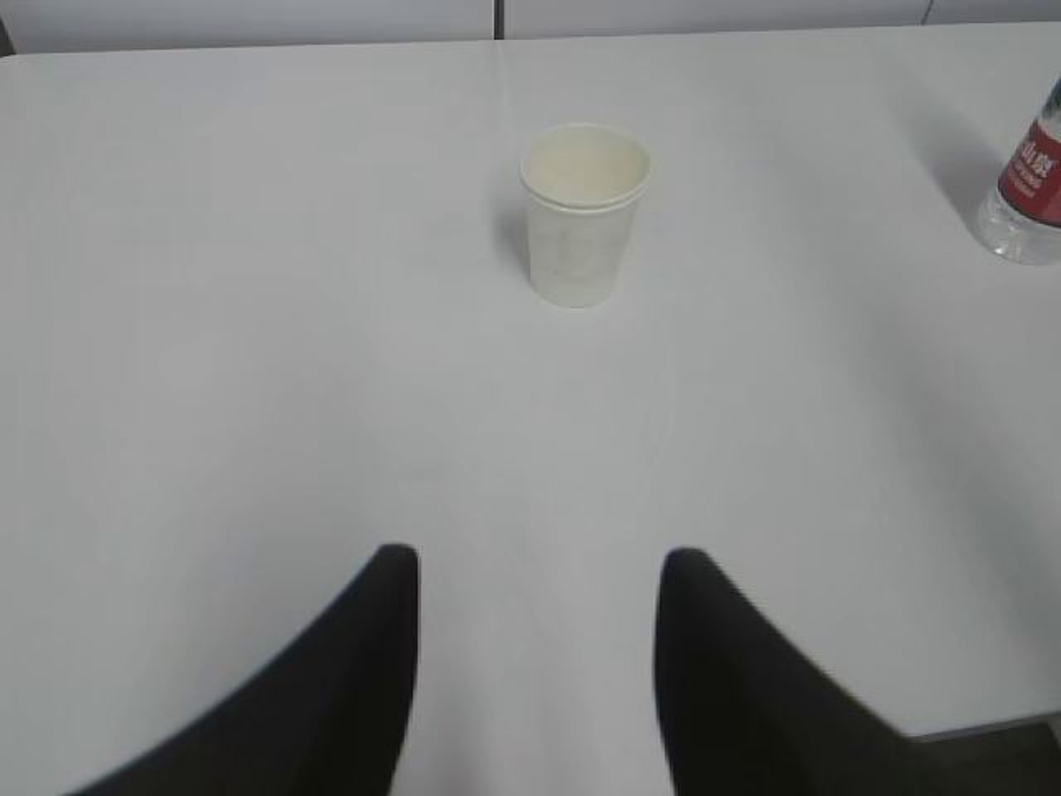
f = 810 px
Q1. To drag the bottle at (1018, 219) away from the cup, should I pull it leftward in the picture? Format: JSON
A1. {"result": "no"}

Q2. If the bottle at (1018, 219) tows the cup behind it, which way is the pair heading in the image, left or right? Format: JSON
A2. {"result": "right"}

